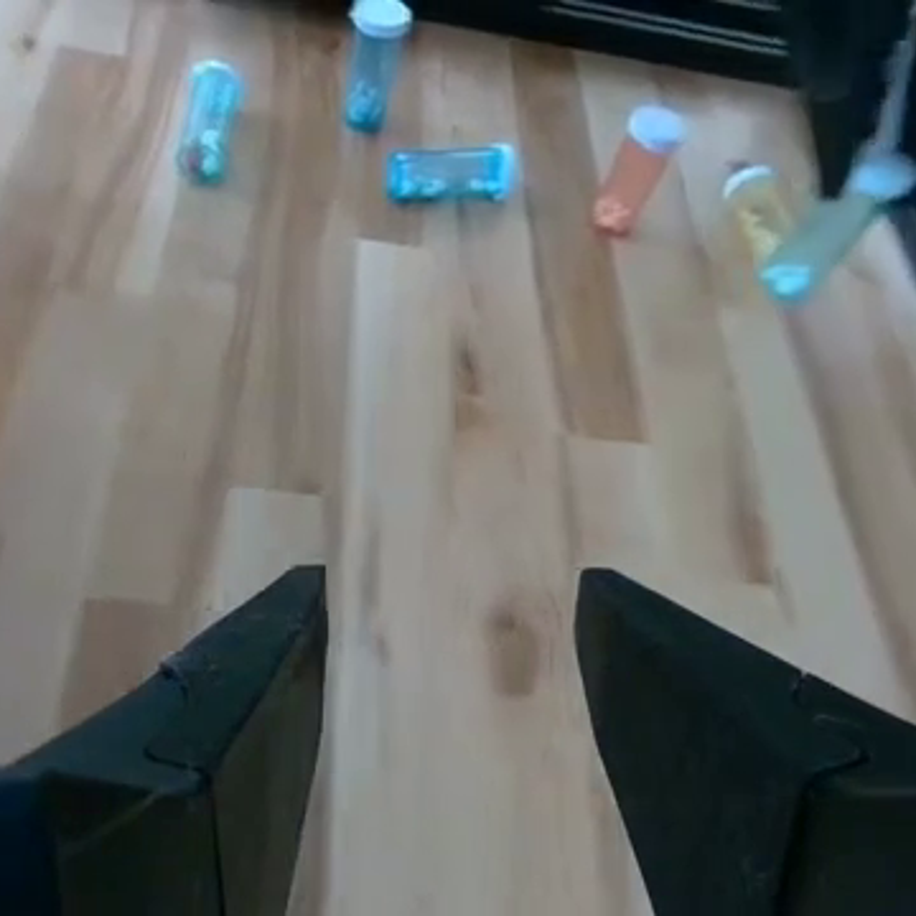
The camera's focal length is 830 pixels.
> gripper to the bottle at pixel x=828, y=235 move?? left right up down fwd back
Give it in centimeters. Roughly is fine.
right: 15; up: 3; forward: 22
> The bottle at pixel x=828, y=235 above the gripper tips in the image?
yes
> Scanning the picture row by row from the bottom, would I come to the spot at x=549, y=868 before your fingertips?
yes
